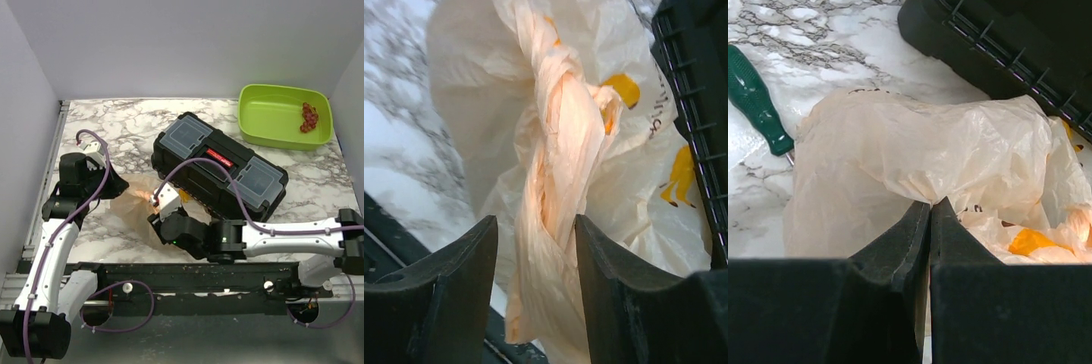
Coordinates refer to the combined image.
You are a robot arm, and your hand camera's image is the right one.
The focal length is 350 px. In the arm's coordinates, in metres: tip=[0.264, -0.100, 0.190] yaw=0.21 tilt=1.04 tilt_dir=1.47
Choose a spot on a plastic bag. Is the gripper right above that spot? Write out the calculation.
Plastic bag: pixel (928, 140)
Going straight down, the gripper lands at: (847, 196)
Error right in the picture ≈ 0.000 m
Error up in the picture ≈ 0.027 m
Picture right, in the arm's axes = (cos(yaw), sin(yaw)) = (cos(0.21), sin(0.21)) = (0.978, 0.208)
Picture up, in the arm's axes = (-sin(yaw), cos(yaw)) = (-0.208, 0.978)
Move = error right × picture right + error up × picture up = 0.000 × (0.978, 0.208) + 0.027 × (-0.208, 0.978) = (-0.006, 0.026) m
Goal = tip + move = (0.264, -0.100) + (-0.006, 0.026) = (0.258, -0.074) m
Distance to move = √((-0.006)² + 0.026²) = 0.027 m
Lined up (within 0.02 m)? 0.027 ≥ 0.02, so no
